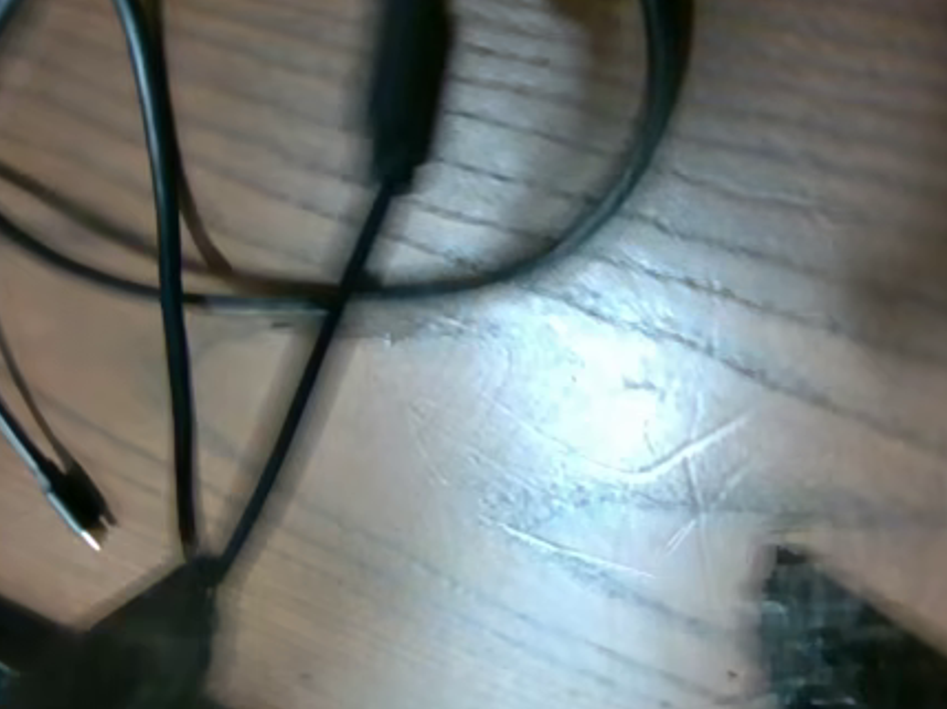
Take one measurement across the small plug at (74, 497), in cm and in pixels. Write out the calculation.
Physical size ≈ 2.9 cm
Edges: (50, 466), (105, 535)
Size in pixels = √((105 - 50)² + (535 - 466)²) = 88 px
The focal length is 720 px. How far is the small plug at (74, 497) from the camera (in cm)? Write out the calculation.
Distance from the camera = focal length × physical size / size in pixels = 720 × 2.9 / 88 = 23.7 cm
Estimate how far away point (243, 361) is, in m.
0.17
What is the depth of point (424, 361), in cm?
14.6
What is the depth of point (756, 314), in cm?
11.6
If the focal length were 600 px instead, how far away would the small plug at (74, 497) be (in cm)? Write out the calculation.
Distance from the camera = focal length × physical size / size in pixels = 600 × 2.9 / 88 = 19.8 cm
